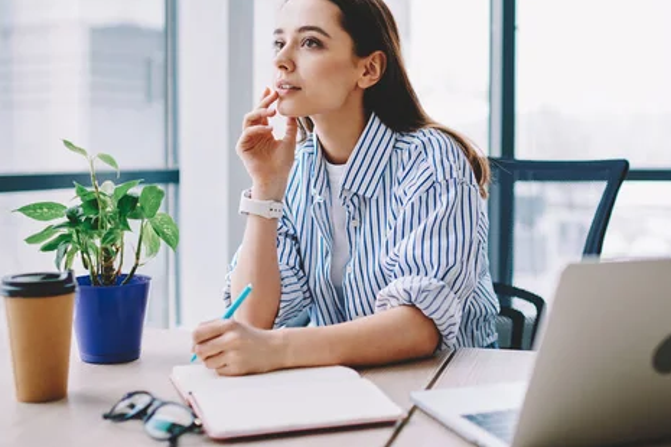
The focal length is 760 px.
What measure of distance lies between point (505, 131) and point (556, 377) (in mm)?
2272

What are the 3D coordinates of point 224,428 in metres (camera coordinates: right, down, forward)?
(-0.12, 0.22, 0.84)

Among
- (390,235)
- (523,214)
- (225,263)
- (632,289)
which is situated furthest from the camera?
(225,263)

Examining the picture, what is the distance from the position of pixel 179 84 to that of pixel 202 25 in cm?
24

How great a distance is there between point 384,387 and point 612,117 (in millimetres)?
2135

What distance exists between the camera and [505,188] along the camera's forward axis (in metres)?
1.85

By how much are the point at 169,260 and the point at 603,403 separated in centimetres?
226

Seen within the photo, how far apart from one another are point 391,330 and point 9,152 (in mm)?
1473

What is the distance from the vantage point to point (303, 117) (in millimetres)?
1710

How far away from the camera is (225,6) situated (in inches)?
102

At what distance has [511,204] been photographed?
1848 mm

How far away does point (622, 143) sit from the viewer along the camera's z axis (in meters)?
2.82

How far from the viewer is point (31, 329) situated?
3.11 ft

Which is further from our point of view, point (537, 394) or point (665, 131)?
point (665, 131)

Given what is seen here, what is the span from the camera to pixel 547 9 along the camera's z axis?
287cm

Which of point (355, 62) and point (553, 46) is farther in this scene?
point (553, 46)

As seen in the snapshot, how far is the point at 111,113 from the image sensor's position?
258 centimetres

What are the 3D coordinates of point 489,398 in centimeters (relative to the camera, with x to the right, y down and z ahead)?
(19, 22, 94)

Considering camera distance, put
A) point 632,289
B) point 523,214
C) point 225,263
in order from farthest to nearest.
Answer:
point 225,263, point 523,214, point 632,289

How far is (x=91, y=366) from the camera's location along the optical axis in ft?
3.76

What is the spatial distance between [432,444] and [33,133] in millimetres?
1804

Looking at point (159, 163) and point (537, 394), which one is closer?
point (537, 394)

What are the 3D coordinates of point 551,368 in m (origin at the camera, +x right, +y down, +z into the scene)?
(0.20, 0.14, 0.72)
